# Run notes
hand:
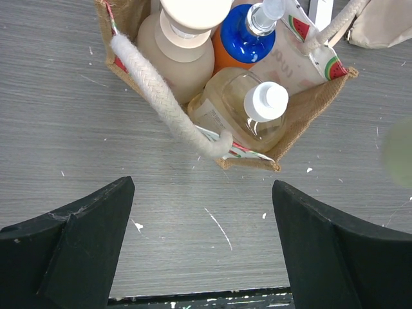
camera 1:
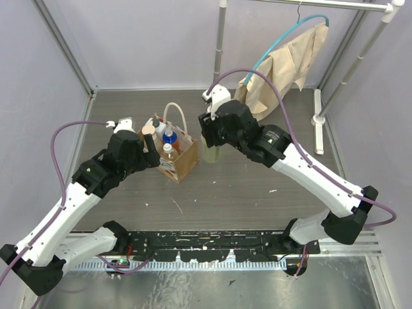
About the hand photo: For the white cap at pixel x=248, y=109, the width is 1.3 inches.
